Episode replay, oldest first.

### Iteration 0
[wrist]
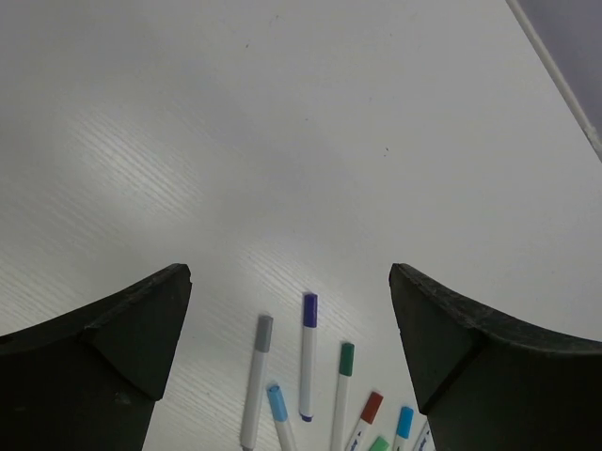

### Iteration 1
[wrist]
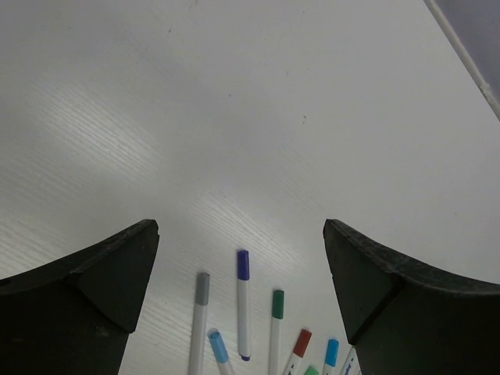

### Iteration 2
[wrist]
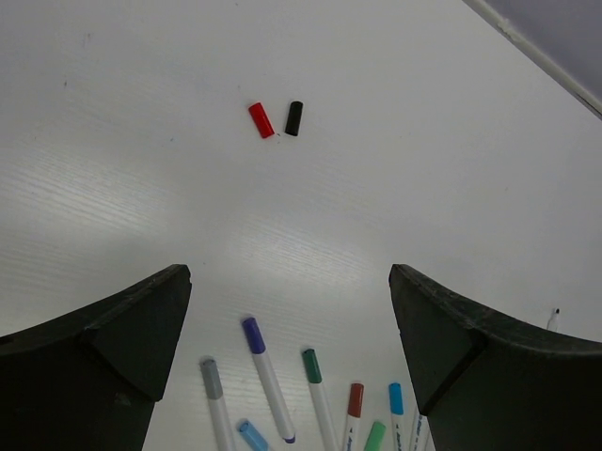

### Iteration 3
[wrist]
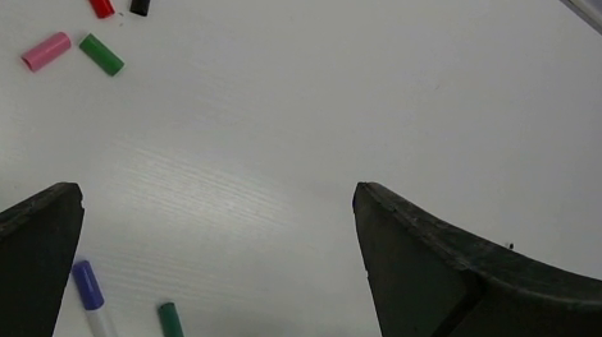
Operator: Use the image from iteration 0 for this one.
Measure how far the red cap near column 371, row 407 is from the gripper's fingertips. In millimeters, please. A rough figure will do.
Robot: 297mm
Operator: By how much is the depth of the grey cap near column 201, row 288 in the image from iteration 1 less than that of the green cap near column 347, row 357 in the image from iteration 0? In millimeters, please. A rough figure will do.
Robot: 57mm
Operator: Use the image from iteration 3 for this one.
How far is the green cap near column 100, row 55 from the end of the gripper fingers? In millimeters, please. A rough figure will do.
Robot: 214mm
